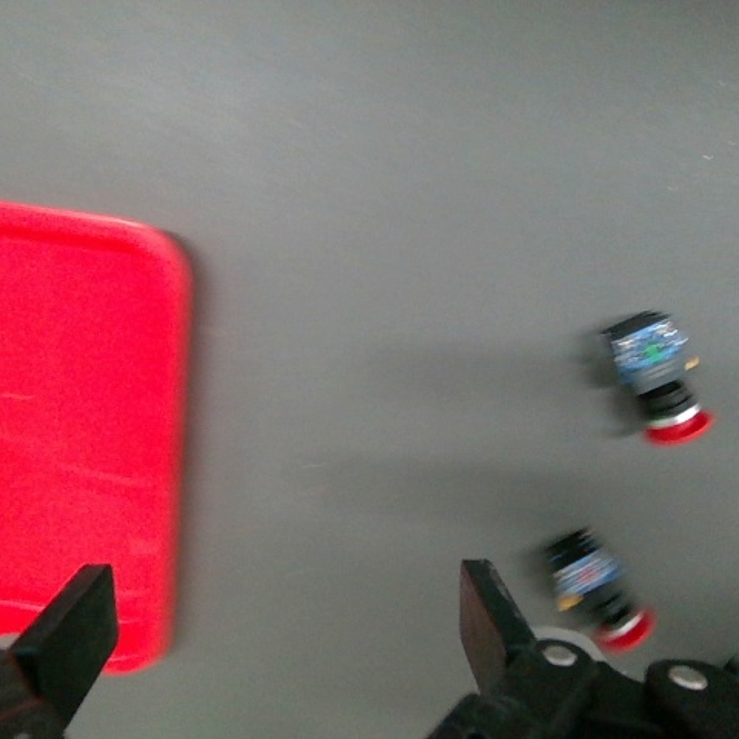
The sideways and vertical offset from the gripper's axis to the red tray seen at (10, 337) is 20.9 centimeters left and 6.7 centimeters up.
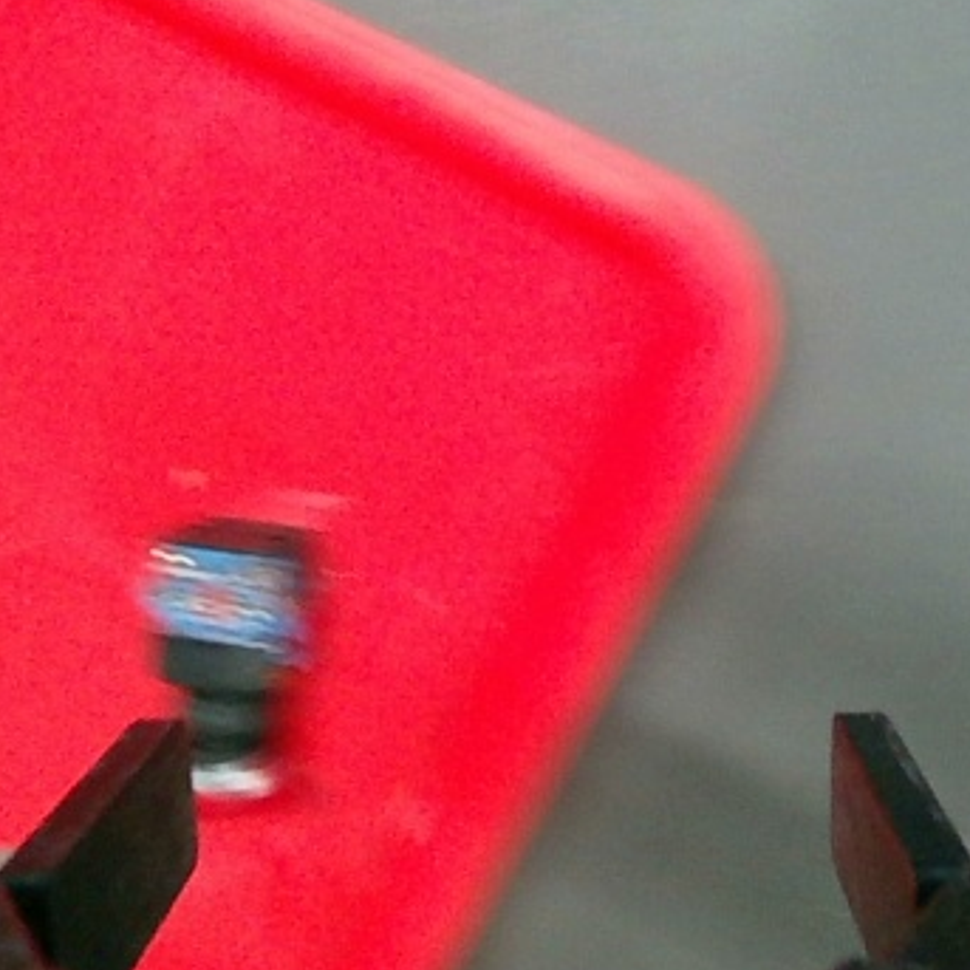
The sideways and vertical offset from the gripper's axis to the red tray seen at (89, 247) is 12.7 centimeters left and 8.5 centimeters up.
